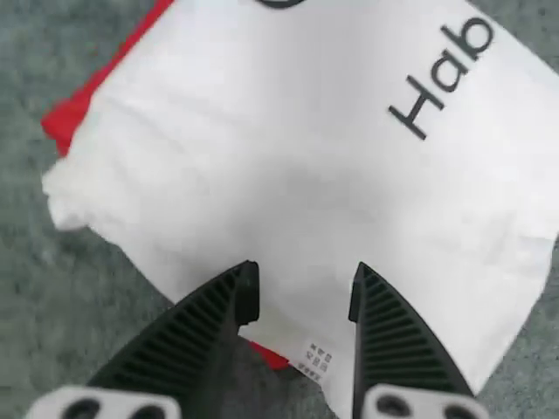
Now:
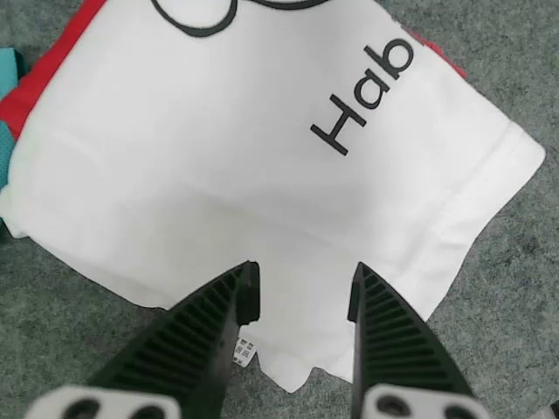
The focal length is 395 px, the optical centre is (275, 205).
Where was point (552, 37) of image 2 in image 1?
out of view
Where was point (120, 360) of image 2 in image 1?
on the gripper
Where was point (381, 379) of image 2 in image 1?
on the gripper
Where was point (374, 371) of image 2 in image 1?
on the gripper
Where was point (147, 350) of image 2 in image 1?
on the gripper
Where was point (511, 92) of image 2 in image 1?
out of view
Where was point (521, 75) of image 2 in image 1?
out of view
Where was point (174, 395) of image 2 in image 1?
on the gripper
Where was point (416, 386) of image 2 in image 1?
on the gripper
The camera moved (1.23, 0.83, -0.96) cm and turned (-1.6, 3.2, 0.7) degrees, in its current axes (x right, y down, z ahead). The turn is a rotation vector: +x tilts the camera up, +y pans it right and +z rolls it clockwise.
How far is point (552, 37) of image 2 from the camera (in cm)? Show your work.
Same point in image 1: out of view, so can't triangulate
Estimated depth ≈ 26.0 cm
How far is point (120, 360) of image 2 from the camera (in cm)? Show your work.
Same point in image 1: it moves with the camera, so can't triangulate
Estimated depth ≈ 8.4 cm
